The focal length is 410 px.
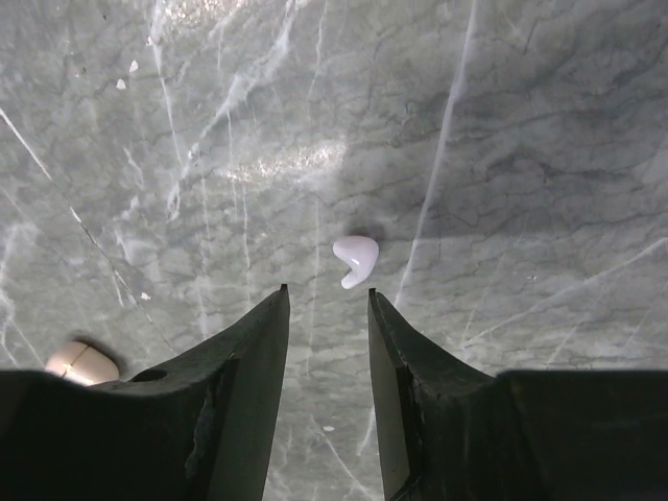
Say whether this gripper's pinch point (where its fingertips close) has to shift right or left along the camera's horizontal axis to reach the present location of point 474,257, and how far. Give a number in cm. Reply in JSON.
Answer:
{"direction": "right", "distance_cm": 5.9}

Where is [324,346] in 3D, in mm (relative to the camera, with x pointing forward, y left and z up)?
(222, 9, -53)

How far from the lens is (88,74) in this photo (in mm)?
160

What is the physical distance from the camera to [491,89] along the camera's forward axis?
12.8 centimetres

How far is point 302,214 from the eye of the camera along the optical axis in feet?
0.571

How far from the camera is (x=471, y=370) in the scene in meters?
0.078

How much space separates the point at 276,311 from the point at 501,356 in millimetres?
124

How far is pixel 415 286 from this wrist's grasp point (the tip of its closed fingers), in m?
0.050

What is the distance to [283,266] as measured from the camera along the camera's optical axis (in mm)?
194

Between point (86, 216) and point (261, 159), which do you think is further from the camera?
point (86, 216)

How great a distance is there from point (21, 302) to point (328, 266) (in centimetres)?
22.6

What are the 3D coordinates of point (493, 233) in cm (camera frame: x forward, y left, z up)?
(15.7, -5.8, 0.6)

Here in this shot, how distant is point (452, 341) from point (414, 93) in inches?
4.62

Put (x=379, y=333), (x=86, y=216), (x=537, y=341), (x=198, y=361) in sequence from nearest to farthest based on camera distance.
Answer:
(x=198, y=361) → (x=379, y=333) → (x=537, y=341) → (x=86, y=216)

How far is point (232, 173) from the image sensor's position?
0.559 feet

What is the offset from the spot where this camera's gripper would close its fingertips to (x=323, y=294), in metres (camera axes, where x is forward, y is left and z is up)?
(0.050, 0.004, -0.004)

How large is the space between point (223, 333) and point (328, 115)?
8.5 centimetres

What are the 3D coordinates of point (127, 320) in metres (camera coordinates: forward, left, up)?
(0.254, 0.133, -0.045)

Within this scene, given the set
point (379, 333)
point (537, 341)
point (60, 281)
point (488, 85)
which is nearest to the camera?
point (379, 333)

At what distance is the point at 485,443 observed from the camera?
0.123 ft

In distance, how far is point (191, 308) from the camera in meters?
0.230

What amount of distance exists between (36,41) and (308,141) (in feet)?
0.370

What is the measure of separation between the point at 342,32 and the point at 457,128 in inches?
1.91

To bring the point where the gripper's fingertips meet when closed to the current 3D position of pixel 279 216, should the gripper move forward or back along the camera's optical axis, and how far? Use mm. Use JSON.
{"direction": "forward", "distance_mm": 28}

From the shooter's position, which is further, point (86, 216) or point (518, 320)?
point (86, 216)

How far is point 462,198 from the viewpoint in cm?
15.2

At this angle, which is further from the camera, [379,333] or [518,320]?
[518,320]
